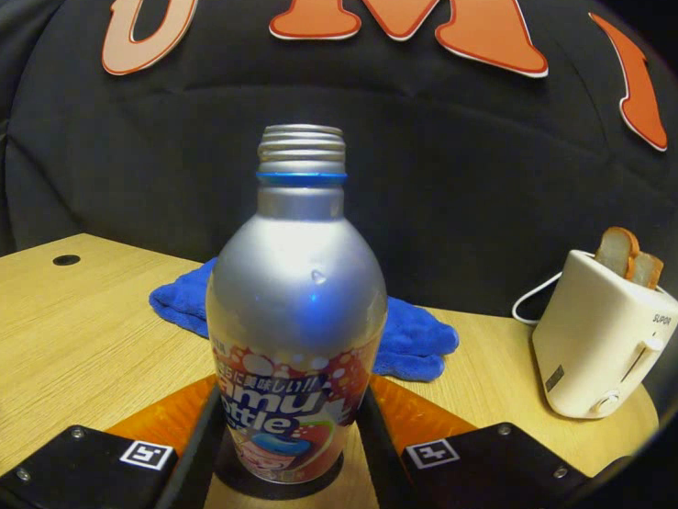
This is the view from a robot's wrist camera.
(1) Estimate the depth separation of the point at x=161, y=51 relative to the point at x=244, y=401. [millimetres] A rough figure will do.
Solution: 199 mm
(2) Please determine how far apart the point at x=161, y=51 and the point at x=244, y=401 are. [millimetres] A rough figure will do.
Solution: 511 mm
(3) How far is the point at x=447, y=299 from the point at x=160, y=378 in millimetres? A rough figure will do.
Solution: 381 mm
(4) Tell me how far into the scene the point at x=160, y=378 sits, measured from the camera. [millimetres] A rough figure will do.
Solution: 184 mm
